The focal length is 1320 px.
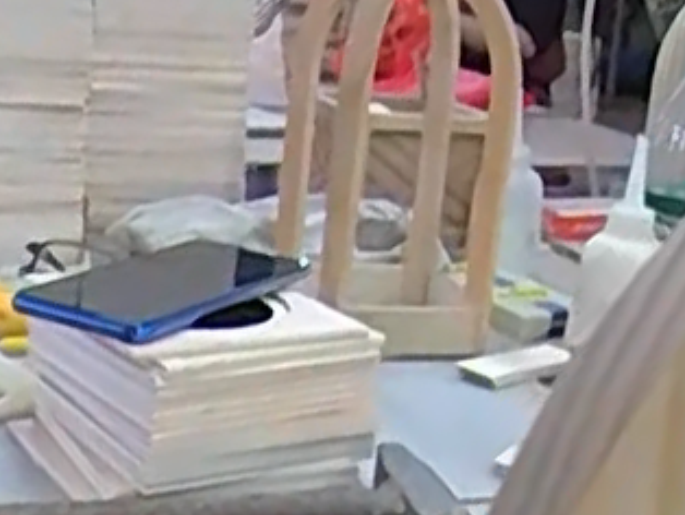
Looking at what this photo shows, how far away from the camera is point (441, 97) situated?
3.087 feet

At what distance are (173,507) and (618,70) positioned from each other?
170.7 cm

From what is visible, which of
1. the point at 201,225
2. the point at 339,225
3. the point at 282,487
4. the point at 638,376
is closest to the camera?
the point at 638,376

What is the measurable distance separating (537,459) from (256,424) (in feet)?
1.604

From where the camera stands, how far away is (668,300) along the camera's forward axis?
110 millimetres

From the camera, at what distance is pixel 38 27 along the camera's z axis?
36.62 inches

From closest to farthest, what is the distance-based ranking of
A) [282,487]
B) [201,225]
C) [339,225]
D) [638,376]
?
[638,376] → [282,487] → [339,225] → [201,225]

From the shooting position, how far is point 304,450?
643 mm

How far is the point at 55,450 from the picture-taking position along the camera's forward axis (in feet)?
2.081

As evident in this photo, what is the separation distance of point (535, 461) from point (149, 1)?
881 mm

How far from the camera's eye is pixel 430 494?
1.903ft

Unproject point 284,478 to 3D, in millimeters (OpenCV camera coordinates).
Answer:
(-26, 101, 597)

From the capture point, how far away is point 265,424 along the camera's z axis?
0.599 meters

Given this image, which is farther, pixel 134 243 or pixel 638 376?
pixel 134 243

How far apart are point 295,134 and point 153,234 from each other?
125mm

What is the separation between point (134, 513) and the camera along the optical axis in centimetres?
54.3

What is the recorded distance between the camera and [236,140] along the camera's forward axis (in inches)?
40.02

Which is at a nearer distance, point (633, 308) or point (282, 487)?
point (633, 308)

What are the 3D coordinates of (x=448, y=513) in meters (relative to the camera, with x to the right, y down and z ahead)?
(0.045, 0.109, 0.560)

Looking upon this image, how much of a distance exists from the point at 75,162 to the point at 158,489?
45.0cm

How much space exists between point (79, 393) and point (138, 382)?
5.7 centimetres

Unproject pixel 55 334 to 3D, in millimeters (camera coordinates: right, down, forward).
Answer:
(-136, 37, 623)
